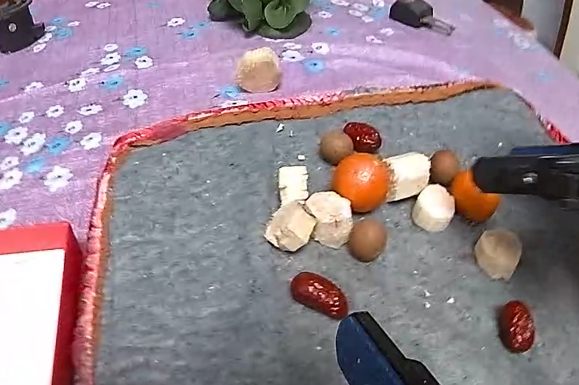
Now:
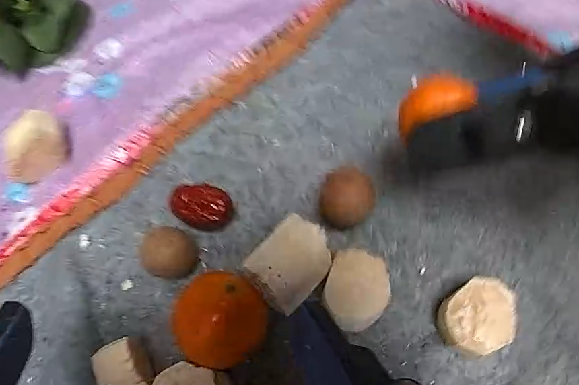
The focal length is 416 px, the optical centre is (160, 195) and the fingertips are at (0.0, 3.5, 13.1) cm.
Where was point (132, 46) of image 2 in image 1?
[336, 53]
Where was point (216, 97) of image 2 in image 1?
[385, 97]
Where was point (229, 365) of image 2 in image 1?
[359, 203]
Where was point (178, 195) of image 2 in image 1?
[349, 125]
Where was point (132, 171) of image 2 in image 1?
[322, 108]
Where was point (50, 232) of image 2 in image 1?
[258, 114]
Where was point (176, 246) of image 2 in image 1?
[344, 143]
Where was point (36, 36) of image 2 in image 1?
[270, 16]
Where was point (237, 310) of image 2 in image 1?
[374, 178]
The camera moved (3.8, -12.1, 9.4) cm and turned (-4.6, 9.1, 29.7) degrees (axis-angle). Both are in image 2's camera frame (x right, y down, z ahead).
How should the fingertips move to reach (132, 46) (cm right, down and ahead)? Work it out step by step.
In image 1: (336, 53)
Lens distortion: too large to triangulate
Depth: about 28.7 cm
Right of the camera: about -2.0 cm
Down from the camera: about -10.8 cm
From the fingertips = (right, down, depth) - fingertips = (-2.0, -10.8, 28.7) - (0.0, 3.5, 13.1) = (-2.0, -14.3, 15.6) cm
Is that point where the fingertips would close? no
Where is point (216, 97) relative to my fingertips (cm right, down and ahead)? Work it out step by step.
In image 1: (385, 97)
Lens distortion: too large to triangulate
Depth: about 21.8 cm
Right of the camera: about 3.0 cm
Down from the camera: about -5.3 cm
From the fingertips = (right, down, depth) - fingertips = (3.0, -5.3, 21.8) - (0.0, 3.5, 13.1) = (3.0, -8.8, 8.7) cm
Is that point where the fingertips would close? no
